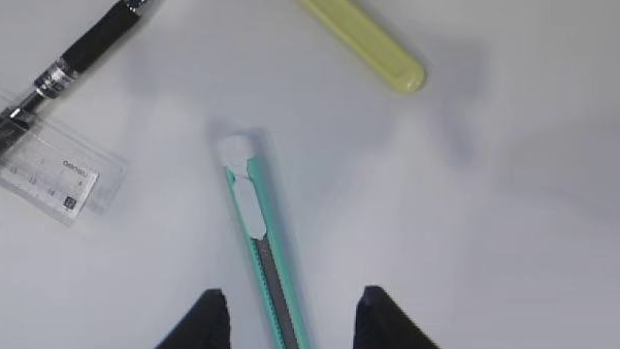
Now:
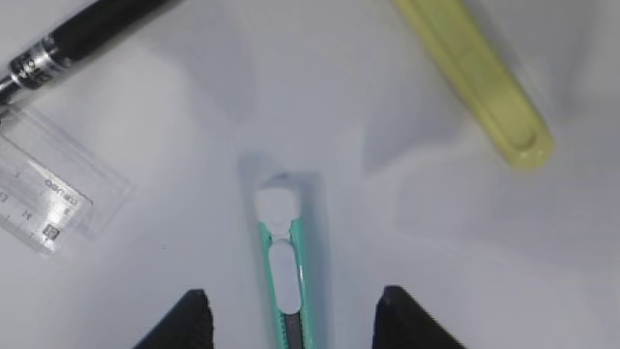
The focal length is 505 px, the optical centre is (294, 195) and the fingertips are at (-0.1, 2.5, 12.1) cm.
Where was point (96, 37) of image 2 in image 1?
[93, 51]
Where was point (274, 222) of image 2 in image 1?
[235, 164]
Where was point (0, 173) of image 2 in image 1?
[30, 163]
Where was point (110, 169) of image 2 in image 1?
[112, 154]
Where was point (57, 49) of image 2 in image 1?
[67, 65]
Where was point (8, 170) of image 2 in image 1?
[36, 160]
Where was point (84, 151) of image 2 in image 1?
[91, 143]
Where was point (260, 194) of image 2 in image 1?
[221, 145]
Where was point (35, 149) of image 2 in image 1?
[55, 144]
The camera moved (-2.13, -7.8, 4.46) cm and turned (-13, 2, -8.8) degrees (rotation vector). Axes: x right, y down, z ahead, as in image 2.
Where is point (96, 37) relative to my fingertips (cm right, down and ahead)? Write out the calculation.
In image 1: (93, 51)
Lens distortion: small
Without the rotation = (93, 51) rotated by (13, -2, 8.8) degrees = (86, -123)
Shift in y = -123 − 37 = -160 px
Pixels from centre = -123 − 195 = -318 px
Depth = (focal length × move down − pixels from centre × move ahead) ÷ shift = (505 × (-7.8) − (-318) × 4.46) ÷ (-160) = (-3939 − (-1418.28)) ÷ (-160) = -2520.72 ÷ (-160) = 15.8 cm
Right of the camera = (x − centre x) × depth ÷ focal length = (96 − 294) × 15.8 ÷ 505 = -6.2 cm
Down from the camera = (y − centre y) × depth ÷ focal length = (37 − 195) × 15.8 ÷ 505 = -4.9 cm
Offset = (right, down, depth) − fingertips = (-6.2, -4.9, 15.8) − (-0.1, 2.5, 12.1) = (-6.1, -7.4, 3.7) cm
If I closed now, would that point be between the fingertips? no
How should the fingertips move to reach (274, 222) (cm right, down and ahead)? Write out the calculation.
In image 1: (235, 164)
Lens distortion: small
Without the rotation = (235, 164) rotated by (13, -2, 8.8) degrees = (229, 35)
Shift in y = 35 − 222 = -187 px
Pixels from centre = 35 − 195 = -160 px
Depth = (focal length × move down − pixels from centre × move ahead) ÷ shift = (505 × (-7.8) − (-160) × 4.46) ÷ (-187) = (-3939 − (-713.6)) ÷ (-187) = -3225.4 ÷ (-187) = 17.2 cm
Right of the camera = (x − centre x) × depth ÷ focal length = (274 − 294) × 17.2 ÷ 505 = -0.7 cm
Down from the camera = (y − centre y) × depth ÷ focal length = (222 − 195) × 17.2 ÷ 505 = 0.9 cm
Offset = (right, down, depth) − fingertips = (-0.7, 0.9, 17.2) − (-0.1, 2.5, 12.1) = (-0.6, -1.6, 5.1) cm
If I closed now, would that point be between the fingertips? no
